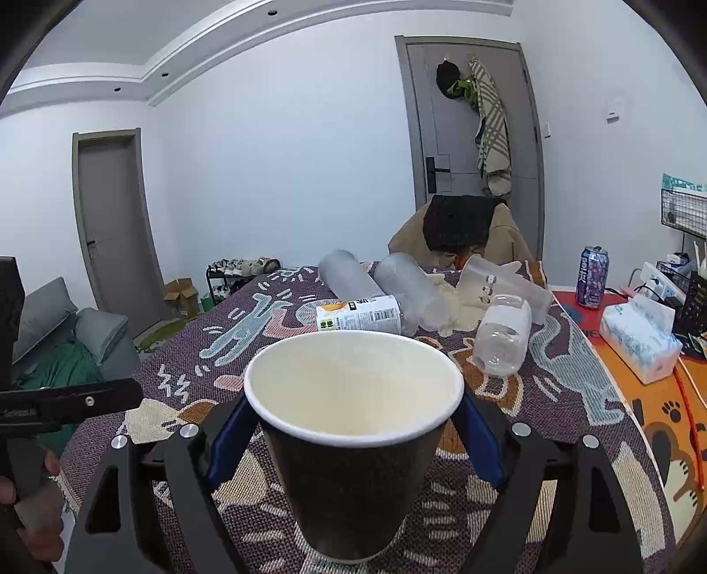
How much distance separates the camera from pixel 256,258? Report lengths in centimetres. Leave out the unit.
207
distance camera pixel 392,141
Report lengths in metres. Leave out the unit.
1.50
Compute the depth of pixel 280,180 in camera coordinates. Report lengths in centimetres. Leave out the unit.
177
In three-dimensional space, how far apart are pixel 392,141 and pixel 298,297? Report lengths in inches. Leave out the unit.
57
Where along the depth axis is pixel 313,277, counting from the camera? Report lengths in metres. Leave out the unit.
0.60
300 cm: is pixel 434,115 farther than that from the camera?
no
